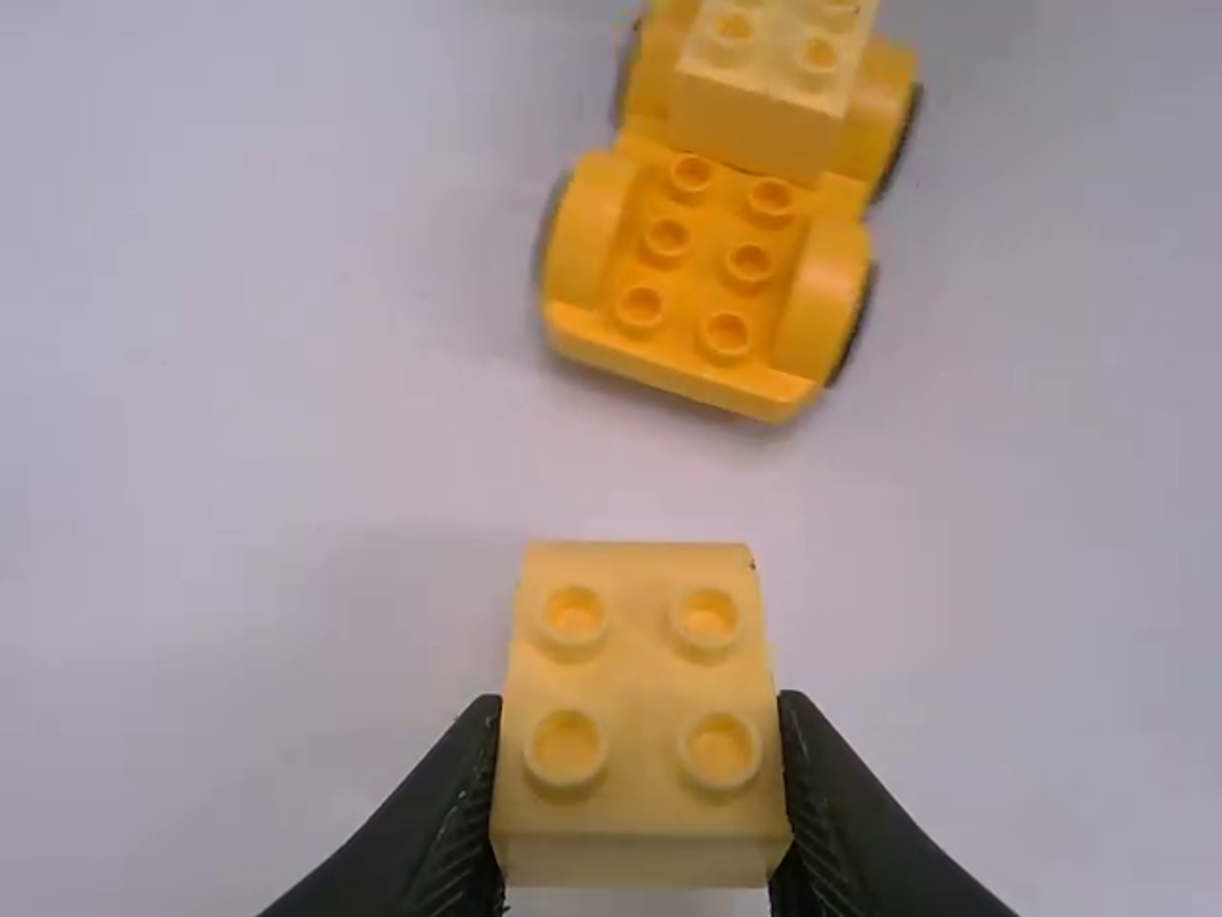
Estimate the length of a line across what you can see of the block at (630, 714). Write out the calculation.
Actual size ≈ 3.1 cm
Edge pixels: (503, 714), (776, 714)
Size in pixels = 776 − 503 = 273 px
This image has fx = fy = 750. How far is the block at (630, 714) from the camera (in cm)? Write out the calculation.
Distance from the camera = focal length × actual size ÷ size in pixels = 750 × 3.1 ÷ 273 = 8.5 cm
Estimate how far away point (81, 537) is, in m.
0.14
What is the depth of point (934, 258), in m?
0.17
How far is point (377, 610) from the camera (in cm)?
13.4
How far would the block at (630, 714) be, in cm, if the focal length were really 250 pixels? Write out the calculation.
Distance from the camera = focal length × actual size ÷ size in pixels = 250 × 3.1 ÷ 273 = 2.8 cm
